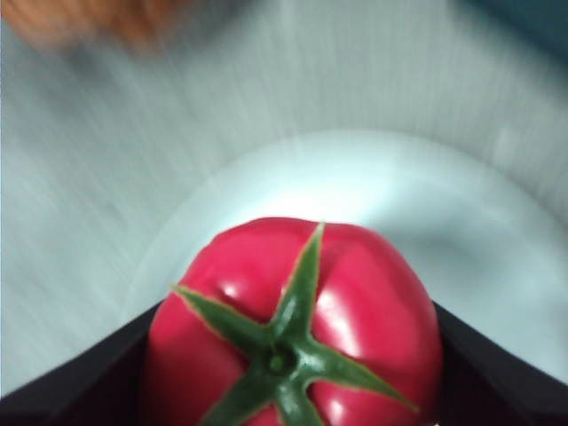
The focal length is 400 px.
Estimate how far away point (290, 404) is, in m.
0.08
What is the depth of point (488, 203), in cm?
14.8
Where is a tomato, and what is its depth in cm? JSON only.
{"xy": [367, 319], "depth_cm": 8.2}
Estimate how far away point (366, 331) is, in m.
0.08
